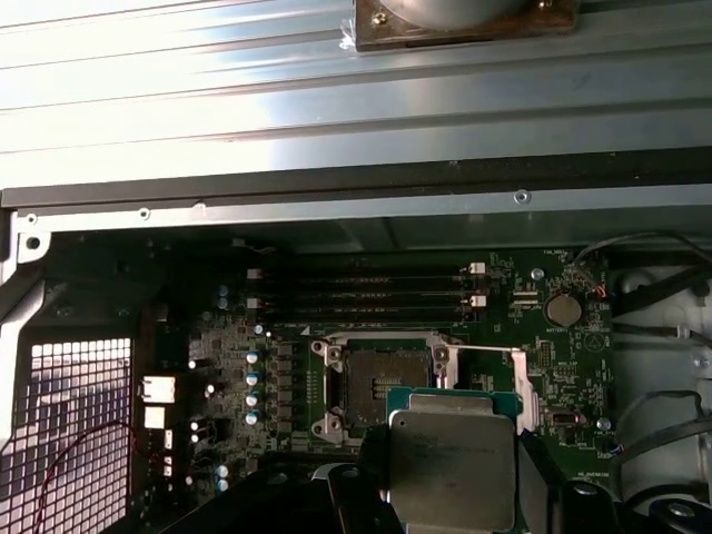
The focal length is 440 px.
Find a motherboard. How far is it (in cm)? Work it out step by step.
Position in the image: (303, 342)
Opposite edges: (190, 381), (611, 361)
Apparent size = √((611 - 190)² + (381 - 361)²) = 421 px
Real size ≈ 27.9 cm
Distance from the camera = focal length × real size / apparent size = 440 × 27.9 / 421 = 29.2 cm
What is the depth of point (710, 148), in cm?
13.5
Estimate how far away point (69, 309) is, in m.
0.214
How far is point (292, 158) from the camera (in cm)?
33.9
